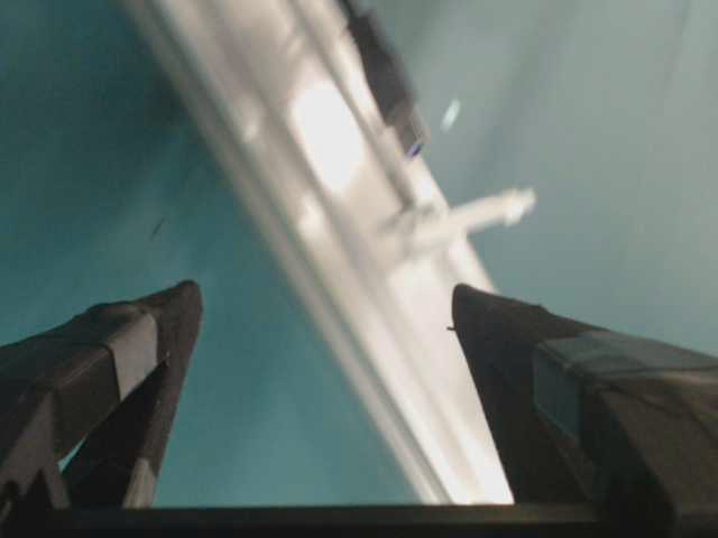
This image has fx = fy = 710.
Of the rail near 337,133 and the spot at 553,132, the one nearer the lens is the rail near 337,133.
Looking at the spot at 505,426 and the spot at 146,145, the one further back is the spot at 146,145.
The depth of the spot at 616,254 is 0.35 meters.
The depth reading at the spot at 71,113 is 0.23 meters.
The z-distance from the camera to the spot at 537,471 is 0.13 meters.
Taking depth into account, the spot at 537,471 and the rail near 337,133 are 0.15 meters apart.
